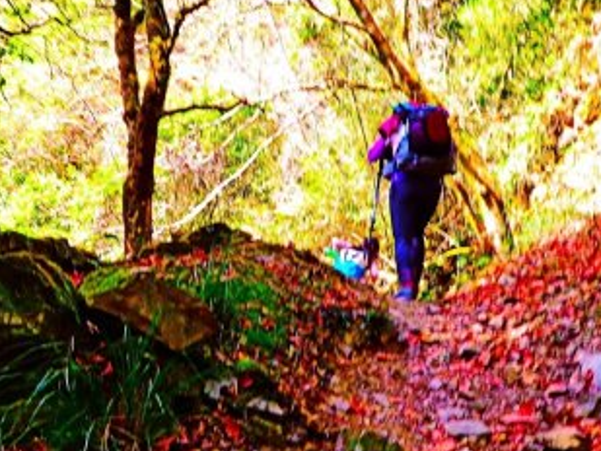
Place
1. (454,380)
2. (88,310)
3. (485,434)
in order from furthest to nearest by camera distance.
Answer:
(454,380) → (485,434) → (88,310)

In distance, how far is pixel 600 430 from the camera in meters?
5.04

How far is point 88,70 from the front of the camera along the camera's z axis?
16790 millimetres

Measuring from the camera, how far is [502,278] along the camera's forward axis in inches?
364

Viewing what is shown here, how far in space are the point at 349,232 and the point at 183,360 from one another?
42.2ft

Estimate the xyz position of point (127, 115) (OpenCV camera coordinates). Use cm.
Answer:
(-247, -155, 1072)

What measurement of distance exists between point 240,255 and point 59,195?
939cm

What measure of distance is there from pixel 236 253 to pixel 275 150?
31.7ft

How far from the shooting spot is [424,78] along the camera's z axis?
15387 millimetres

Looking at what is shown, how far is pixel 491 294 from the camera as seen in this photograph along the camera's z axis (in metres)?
8.66

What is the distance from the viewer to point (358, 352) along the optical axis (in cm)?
673

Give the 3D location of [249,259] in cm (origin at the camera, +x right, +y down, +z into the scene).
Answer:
(-54, 37, 789)

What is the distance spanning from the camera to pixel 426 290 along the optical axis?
1565 centimetres

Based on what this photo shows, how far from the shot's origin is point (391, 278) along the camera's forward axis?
17.4m

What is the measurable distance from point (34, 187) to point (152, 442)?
13350 millimetres

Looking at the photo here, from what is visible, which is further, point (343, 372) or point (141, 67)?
point (141, 67)

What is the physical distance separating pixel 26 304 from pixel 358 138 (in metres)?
12.9

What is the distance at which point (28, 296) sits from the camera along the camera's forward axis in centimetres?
409

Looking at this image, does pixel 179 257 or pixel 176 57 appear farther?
pixel 176 57

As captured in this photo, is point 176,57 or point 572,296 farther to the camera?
point 176,57

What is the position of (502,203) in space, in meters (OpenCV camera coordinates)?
(3.65, -0.37, 13.91)

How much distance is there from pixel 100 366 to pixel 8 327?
0.54 m

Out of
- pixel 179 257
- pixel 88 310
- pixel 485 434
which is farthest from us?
pixel 179 257
